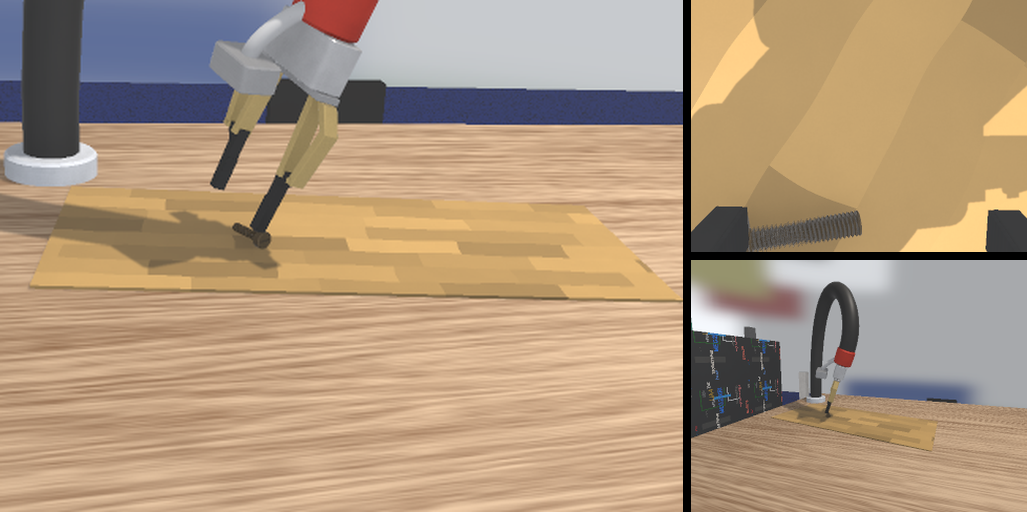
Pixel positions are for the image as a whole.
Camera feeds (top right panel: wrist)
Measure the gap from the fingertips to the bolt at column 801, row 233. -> ~2.3 centimetres
